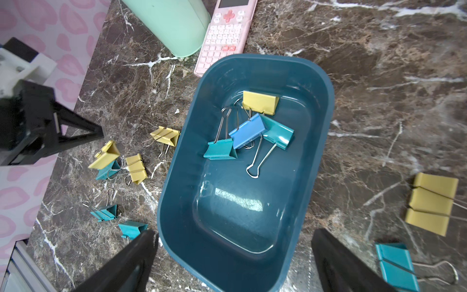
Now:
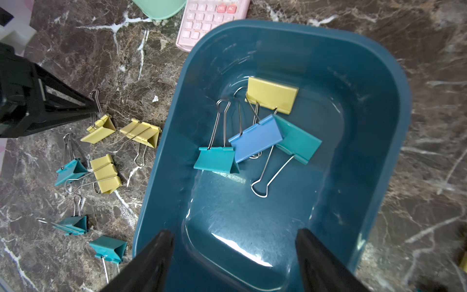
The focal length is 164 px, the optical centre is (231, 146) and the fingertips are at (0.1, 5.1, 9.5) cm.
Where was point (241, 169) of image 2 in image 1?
[238, 157]
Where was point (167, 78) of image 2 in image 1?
[186, 96]
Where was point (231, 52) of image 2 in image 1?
[230, 75]
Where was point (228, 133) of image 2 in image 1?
[229, 130]
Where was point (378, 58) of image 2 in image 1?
[317, 73]
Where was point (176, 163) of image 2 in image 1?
[190, 153]
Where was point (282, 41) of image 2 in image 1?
[265, 66]
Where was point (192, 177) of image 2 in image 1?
[202, 165]
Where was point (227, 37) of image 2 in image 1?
[227, 65]
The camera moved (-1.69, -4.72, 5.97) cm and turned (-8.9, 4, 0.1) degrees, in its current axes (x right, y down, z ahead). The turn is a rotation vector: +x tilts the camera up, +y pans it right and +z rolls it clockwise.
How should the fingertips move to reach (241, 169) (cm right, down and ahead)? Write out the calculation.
Same point in image 1: (238, 157)
Lens distortion: small
With the camera's turn undone = (238, 157) rotated by (8.9, -4, -0.1) degrees = (227, 131)
Disparity in y = 131 - 169 = -38 px
Pixels from centre = 131 - 146 = -15 px
Depth = (focal length · move down - pixels from centre · move ahead) / disparity = (164 · (-4.72) - (-15) · 5.97) / (-38) = (-774.08 - (-89.55)) / (-38) = -684.53 / (-38) = 18.0 cm
Right of the camera = (x - centre x) · depth / focal length = (241 - 231) · 18.0 / 164 = 1.1 cm
Down from the camera = (y - centre y) · depth / focal length = (169 - 146) · 18.0 / 164 = 2.5 cm
From the fingertips = (right, down, depth) - fingertips = (1.1, 2.5, 18.0) - (0.1, 5.1, 9.5) = (1.0, -2.6, 8.5) cm
If I closed now, would that point be between the fingertips? no
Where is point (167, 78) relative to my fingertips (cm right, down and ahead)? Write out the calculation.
Same point in image 1: (186, 96)
Lens distortion: small
With the camera's turn undone = (186, 96) rotated by (8.9, -4, -0.1) degrees = (170, 65)
Disparity in y = 65 - 78 = -13 px
Pixels from centre = 65 - 146 = -81 px
Depth = (focal length · move down - pixels from centre · move ahead) / disparity = (164 · (-4.72) - (-81) · 5.97) / (-13) = (-774.08 - (-483.57)) / (-13) = -290.51 / (-13) = 22.3 cm
Right of the camera ≈ -8.7 cm
Down from the camera ≈ -8.6 cm
From the fingertips = (right, down, depth) - fingertips = (-8.7, -8.6, 22.3) - (0.1, 5.1, 9.5) = (-8.8, -13.7, 12.8) cm
If I closed now, would that point be between the fingertips? no
